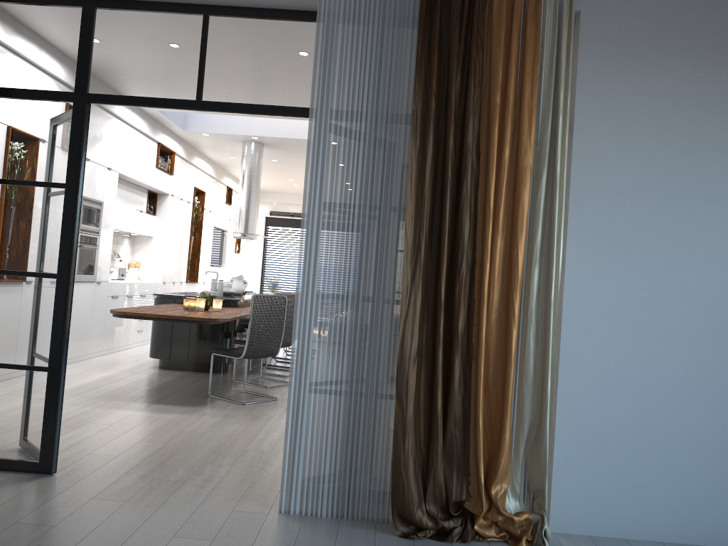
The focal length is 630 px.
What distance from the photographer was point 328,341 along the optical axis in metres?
3.24

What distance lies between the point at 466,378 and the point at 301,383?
828mm

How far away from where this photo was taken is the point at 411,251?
10.2 feet

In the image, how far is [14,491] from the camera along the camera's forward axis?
3.21 metres

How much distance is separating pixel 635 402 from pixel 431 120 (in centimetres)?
177

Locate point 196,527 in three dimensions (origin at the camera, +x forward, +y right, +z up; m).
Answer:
(2.93, -0.78, -1.26)

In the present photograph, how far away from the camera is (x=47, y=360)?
3.53m

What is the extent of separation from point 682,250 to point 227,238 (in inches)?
471

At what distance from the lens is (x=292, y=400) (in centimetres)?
322

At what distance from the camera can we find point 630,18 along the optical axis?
10.8 ft

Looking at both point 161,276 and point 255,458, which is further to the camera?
point 161,276

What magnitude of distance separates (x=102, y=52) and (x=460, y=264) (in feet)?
7.74

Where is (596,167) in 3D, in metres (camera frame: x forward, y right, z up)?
(3.27, 1.21, 0.46)

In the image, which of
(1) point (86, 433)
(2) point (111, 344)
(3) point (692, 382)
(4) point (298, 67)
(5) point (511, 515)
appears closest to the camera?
(5) point (511, 515)

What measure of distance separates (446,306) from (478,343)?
0.78 feet

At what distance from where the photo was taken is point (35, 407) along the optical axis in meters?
3.52

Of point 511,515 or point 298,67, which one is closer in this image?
point 511,515

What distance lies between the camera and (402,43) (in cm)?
330

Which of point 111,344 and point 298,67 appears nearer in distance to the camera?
point 298,67

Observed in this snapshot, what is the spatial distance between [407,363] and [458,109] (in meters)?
1.31

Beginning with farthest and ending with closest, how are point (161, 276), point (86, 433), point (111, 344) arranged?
point (161, 276)
point (111, 344)
point (86, 433)

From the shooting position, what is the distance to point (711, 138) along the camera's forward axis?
3263 mm

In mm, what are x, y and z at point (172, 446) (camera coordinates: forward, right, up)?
(4241, -1289, -1276)
